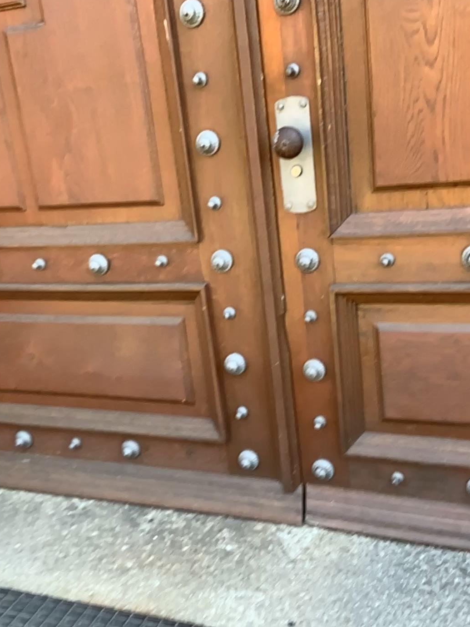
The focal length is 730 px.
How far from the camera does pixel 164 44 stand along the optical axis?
177cm

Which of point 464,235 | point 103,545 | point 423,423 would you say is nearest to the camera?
point 464,235

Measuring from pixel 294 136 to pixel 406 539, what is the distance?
1061 mm

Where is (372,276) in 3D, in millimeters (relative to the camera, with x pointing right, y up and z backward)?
(333, 90, -1777)

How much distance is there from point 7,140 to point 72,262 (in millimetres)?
389

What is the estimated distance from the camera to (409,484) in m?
1.92

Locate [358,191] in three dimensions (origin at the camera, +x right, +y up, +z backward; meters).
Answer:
(0.29, 0.29, -1.73)

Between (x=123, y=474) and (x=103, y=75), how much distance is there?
1.17 metres

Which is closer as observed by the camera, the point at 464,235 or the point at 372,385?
the point at 464,235

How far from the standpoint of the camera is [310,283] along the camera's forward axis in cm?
183

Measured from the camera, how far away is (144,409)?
217 centimetres

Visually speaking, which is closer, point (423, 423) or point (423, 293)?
point (423, 293)

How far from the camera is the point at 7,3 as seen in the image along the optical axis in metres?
1.89

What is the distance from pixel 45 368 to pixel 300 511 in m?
0.89

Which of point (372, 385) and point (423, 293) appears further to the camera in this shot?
point (372, 385)

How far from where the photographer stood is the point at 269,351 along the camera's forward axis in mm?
1921

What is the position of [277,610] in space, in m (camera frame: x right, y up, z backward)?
(0.10, -0.69, -1.72)

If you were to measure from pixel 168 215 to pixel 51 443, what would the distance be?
2.93ft

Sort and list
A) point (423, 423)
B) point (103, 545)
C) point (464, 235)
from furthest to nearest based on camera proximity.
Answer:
point (103, 545)
point (423, 423)
point (464, 235)

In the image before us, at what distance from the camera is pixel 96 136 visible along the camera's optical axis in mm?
1936

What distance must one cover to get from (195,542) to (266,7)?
4.52 feet

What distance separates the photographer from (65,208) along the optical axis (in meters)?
2.05

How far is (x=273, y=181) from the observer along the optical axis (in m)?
1.78
